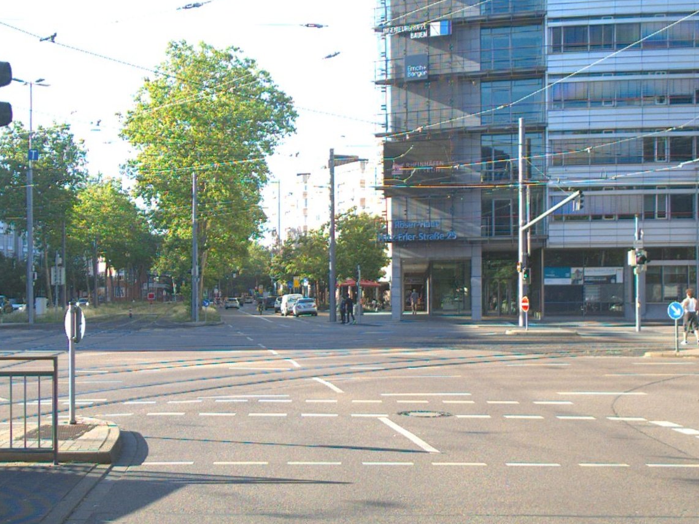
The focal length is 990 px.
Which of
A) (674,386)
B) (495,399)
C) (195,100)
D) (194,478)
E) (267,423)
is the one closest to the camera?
(194,478)

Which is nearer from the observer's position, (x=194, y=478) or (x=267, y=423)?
(x=194, y=478)

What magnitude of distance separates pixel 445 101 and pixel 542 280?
490 inches

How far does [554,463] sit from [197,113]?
6247 cm

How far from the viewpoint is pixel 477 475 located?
29.4ft

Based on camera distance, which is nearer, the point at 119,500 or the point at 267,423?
the point at 119,500

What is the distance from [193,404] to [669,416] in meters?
6.78

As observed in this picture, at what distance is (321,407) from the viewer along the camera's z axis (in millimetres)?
14393

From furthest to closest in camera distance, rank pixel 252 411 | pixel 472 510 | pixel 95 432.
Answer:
pixel 252 411 → pixel 95 432 → pixel 472 510

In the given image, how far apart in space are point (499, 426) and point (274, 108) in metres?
62.1

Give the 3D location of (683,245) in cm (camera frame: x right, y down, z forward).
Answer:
(2020, -93, 6130)

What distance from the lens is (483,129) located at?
6210cm

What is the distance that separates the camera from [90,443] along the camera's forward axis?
9.77 meters

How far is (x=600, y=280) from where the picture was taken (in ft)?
205

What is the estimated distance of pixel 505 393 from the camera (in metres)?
16.5

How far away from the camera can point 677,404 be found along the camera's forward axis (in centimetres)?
1539

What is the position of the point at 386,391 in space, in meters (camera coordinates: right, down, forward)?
(0.62, 2.08, 16.78)

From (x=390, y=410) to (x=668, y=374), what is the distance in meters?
8.46

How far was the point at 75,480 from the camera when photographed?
27.2ft

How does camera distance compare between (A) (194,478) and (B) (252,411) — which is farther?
(B) (252,411)

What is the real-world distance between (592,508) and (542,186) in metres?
56.0

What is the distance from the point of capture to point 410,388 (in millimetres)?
17287

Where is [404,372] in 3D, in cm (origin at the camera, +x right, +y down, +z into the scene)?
(115, 220, 2082)
